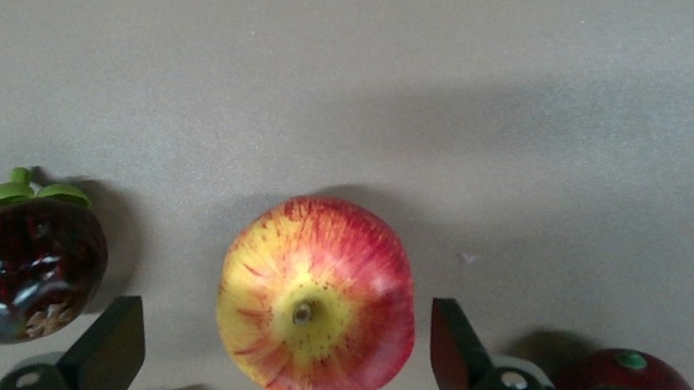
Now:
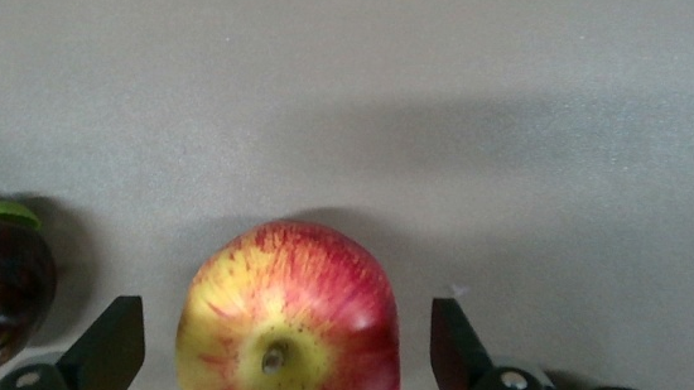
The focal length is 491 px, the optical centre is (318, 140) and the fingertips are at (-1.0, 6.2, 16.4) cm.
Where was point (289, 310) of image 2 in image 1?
[315, 270]
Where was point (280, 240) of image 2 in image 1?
[306, 210]
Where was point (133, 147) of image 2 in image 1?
[170, 133]
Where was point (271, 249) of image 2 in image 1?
[298, 218]
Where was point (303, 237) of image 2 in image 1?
[326, 208]
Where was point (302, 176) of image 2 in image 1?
[323, 156]
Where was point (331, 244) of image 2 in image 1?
[351, 213]
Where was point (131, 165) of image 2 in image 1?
[169, 150]
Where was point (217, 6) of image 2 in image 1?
[242, 3]
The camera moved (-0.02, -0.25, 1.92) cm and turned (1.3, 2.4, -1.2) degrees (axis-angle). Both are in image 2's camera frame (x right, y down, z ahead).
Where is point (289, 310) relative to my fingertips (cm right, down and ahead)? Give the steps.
Same point in image 1: (315, 270)
Lens distortion: small
With the camera's turn undone = (315, 270) rotated by (-1.3, -2.4, 1.2) degrees = (291, 282)
Parallax in y = 282 − 310 = -28 px
Pixels from centre = 282 − 140 = 142 px
Depth = (focal length × move down − pixels from centre × move ahead) / parallax = (491 × (-0.25) − 142 × 1.92) / (-28) = (-122.75 − 272.64) / (-28) = -395.39 / (-28) = 14.1 cm
Right of the camera = (x − centre x) × depth / focal length = (289 − 318) × 14.1 / 491 = -0.8 cm
Down from the camera = (y − centre y) × depth / focal length = (310 − 140) × 14.1 / 491 = 4.9 cm
Offset = (right, down, depth) − fingertips = (-0.8, 4.9, 14.1) − (-1.0, 6.2, 16.4) = (0.2, -1.3, -2.3) cm
Between the fingers? maybe
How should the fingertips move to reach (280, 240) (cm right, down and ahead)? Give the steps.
Same point in image 1: (306, 210)
Lens distortion: small
With the camera's turn undone = (306, 210) rotated by (-1.3, -2.4, 1.2) degrees = (284, 221)
Parallax in y = 221 − 240 = -19 px
Pixels from centre = 221 − 140 = 81 px
Depth = (focal length × move down − pixels from centre × move ahead) / parallax = (491 × (-0.25) − 81 × 1.92) / (-19) = (-122.75 − 155.52) / (-19) = -278.27 / (-19) = 14.6 cm
Right of the camera = (x − centre x) × depth / focal length = (280 − 318) × 14.6 / 491 = -1.1 cm
Down from the camera = (y − centre y) × depth / focal length = (240 − 140) × 14.6 / 491 = 3.0 cm
Offset = (right, down, depth) − fingertips = (-1.1, 3.0, 14.6) − (-1.0, 6.2, 16.4) = (-0.1, -3.2, -1.8) cm
Between the fingers? no
